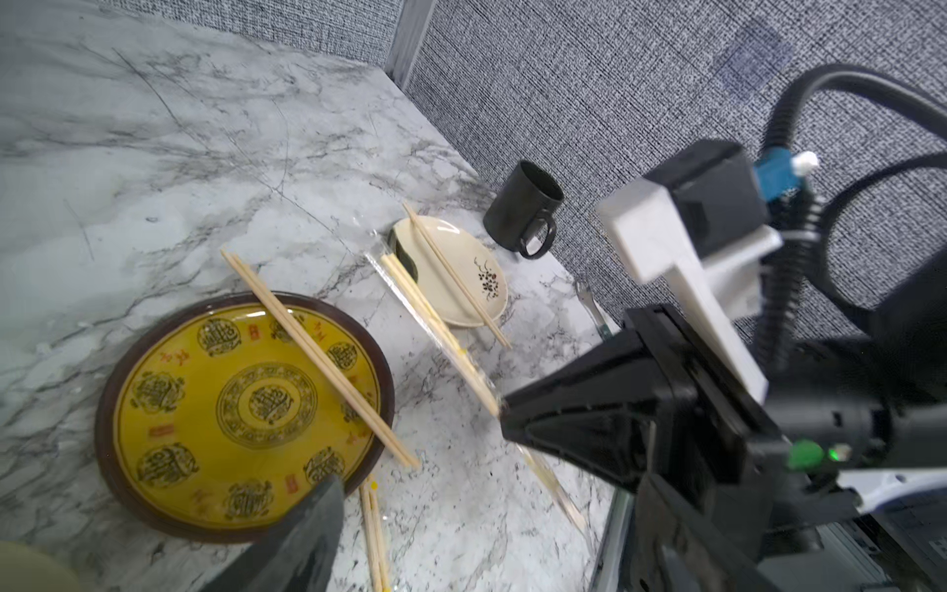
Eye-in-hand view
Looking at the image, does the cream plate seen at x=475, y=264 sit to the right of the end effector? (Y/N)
N.
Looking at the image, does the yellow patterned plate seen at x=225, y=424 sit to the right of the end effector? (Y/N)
N.
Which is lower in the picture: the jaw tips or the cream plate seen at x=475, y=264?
The jaw tips.
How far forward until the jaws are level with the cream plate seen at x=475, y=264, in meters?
0.324 m.
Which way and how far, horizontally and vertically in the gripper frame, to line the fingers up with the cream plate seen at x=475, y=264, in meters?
Left by 0.011 m / down by 0.059 m.
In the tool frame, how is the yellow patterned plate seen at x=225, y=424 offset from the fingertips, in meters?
Left by 0.151 m / down by 0.058 m / forward by 0.079 m.
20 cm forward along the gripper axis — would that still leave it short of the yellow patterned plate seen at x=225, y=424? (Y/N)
N.
